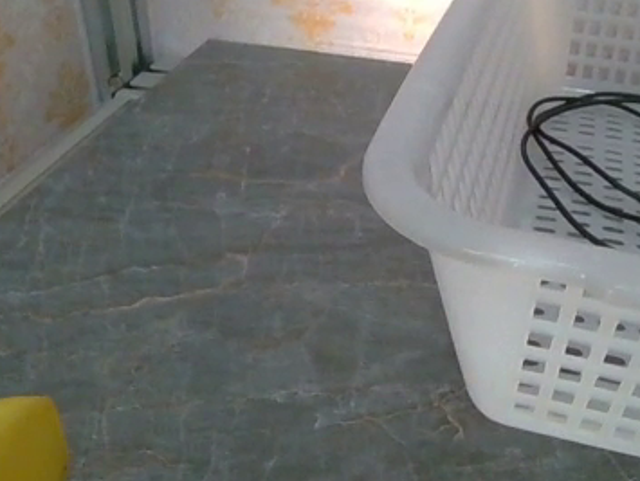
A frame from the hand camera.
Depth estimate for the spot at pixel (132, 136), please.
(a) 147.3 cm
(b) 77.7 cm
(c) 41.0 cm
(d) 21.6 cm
(c)

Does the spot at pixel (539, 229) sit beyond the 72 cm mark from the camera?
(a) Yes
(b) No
(b)

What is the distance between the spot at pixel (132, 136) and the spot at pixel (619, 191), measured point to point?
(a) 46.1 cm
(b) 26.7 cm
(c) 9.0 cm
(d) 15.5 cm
(b)

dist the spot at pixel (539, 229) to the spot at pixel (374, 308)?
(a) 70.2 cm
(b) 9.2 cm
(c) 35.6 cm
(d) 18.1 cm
(b)

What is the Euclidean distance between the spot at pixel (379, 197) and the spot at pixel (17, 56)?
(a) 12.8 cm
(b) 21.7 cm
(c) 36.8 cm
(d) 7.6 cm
(c)

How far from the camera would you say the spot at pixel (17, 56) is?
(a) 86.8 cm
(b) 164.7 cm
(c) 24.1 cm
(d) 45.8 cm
(d)

